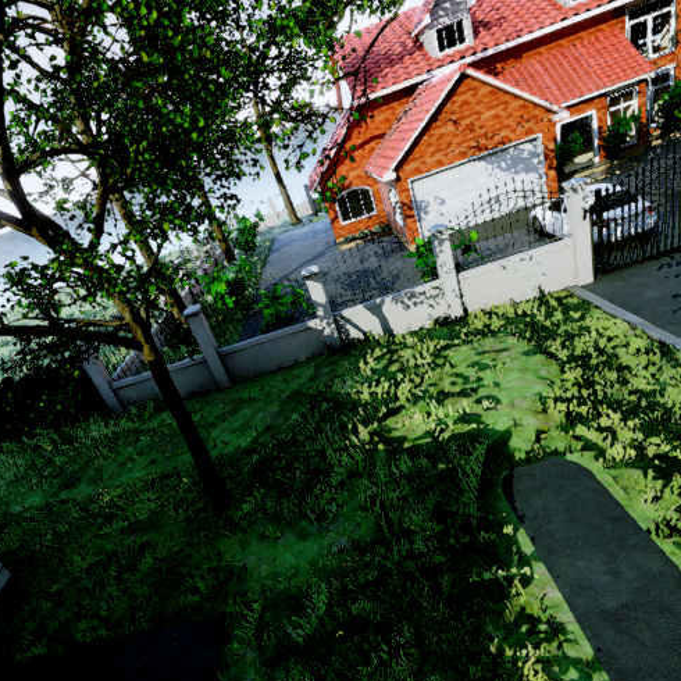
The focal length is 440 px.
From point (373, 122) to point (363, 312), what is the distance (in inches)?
574

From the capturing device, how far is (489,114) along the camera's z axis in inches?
683

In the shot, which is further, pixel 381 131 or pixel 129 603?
pixel 381 131

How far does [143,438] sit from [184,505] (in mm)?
3074

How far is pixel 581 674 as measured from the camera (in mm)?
4210

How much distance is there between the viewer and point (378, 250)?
21.4m

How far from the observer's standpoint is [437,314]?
12.1 metres

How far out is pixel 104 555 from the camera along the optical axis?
7318 millimetres

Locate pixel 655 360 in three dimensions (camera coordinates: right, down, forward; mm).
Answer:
(5576, 391, 8274)

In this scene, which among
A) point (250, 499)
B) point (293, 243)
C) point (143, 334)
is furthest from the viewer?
point (293, 243)

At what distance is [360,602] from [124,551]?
14.5ft

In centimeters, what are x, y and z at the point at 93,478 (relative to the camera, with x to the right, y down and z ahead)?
(-571, 321, 976)

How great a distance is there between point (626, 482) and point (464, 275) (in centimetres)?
669

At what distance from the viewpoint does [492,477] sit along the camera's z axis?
6.84 meters

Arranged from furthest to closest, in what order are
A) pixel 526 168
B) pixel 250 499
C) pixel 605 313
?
pixel 526 168
pixel 605 313
pixel 250 499

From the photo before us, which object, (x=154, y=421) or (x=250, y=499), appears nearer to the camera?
(x=250, y=499)

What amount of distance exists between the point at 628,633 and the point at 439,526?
220 cm

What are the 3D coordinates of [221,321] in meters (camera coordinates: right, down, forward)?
(-5.16, -0.76, 18.94)

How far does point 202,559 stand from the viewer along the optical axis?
21.6 feet

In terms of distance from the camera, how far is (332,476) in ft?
23.7

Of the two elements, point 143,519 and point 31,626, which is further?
point 143,519

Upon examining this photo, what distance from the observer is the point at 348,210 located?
951 inches

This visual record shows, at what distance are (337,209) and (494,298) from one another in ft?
45.8
